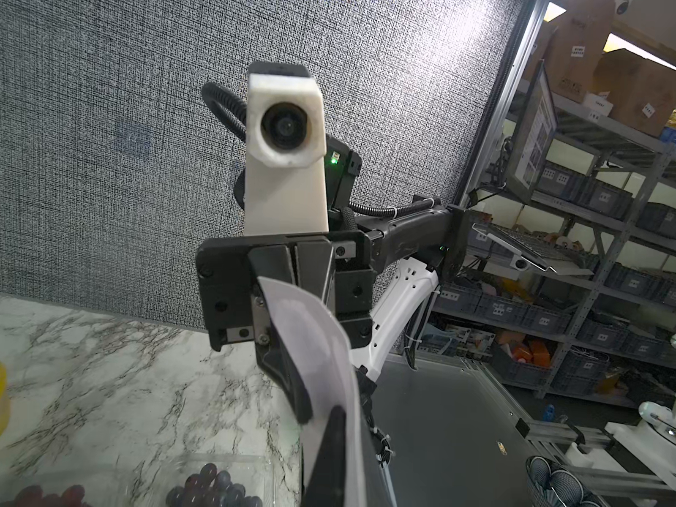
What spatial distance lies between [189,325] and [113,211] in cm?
29.4

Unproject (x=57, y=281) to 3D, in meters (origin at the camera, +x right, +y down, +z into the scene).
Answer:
(-0.626, 0.059, 0.634)

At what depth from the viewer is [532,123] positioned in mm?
561

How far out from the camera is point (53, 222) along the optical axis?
60.1 centimetres

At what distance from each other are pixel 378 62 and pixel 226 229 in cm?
47.4

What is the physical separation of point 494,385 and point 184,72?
1024mm

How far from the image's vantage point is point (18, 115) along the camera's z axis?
542mm

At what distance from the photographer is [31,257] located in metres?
0.613

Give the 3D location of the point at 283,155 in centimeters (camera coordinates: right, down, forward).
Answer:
(-2.5, -4.2, 13.0)

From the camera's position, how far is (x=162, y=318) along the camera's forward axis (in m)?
0.689

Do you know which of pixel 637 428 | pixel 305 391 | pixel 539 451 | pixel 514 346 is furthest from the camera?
pixel 514 346

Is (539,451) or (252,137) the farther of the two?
(539,451)

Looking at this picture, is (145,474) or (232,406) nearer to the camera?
(145,474)

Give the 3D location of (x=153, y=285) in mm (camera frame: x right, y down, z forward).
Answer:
(-435, 72, 667)

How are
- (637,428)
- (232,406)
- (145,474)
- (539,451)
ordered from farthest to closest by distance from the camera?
(637,428) > (539,451) > (232,406) > (145,474)

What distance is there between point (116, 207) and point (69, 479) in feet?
1.551

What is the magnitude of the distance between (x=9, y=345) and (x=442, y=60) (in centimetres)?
93.9

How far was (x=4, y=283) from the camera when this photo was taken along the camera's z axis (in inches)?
24.29

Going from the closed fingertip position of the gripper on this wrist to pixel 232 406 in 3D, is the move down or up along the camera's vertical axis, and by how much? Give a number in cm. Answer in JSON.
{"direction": "down", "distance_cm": 19.3}

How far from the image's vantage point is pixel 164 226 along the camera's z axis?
2.084 feet

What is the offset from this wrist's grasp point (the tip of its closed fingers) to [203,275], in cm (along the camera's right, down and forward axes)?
(-6.7, -4.2, 4.5)

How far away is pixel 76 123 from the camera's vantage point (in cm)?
56.0

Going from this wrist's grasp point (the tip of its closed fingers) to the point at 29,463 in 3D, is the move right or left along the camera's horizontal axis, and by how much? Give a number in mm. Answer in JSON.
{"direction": "left", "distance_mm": 361}

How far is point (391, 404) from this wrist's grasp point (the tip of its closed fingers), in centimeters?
57.6

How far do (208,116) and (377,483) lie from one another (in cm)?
67.1

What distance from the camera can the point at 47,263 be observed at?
24.46 inches

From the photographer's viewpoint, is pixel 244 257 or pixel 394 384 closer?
pixel 244 257
